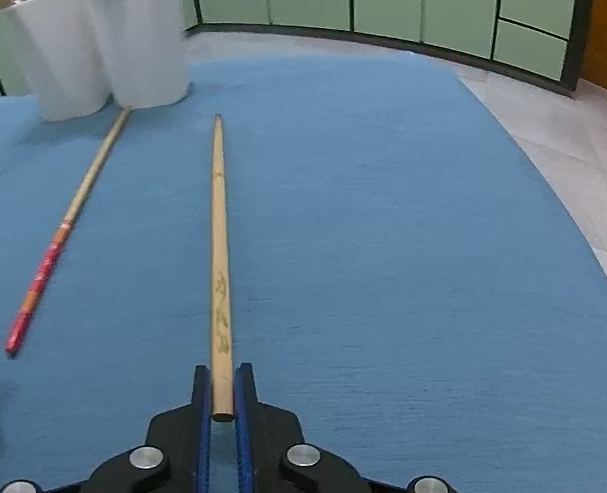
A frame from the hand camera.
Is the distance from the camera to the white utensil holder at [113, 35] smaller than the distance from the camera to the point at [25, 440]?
No
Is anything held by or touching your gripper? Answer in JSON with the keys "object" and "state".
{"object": "plain wooden stick", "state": "between the gripper's jaws"}
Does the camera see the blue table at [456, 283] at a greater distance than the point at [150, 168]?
No
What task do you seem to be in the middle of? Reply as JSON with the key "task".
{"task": "picking up a stick from the table"}
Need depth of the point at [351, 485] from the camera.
69 mm
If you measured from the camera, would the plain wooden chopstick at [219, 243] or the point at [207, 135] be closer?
The plain wooden chopstick at [219, 243]
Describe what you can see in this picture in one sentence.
A black gripper has its jaws around the end of a plain wooden stick on a blue surface, with a red-patterned stick and two white containers to the left and pale green panels in the background.
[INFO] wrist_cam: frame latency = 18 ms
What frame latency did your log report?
18 ms
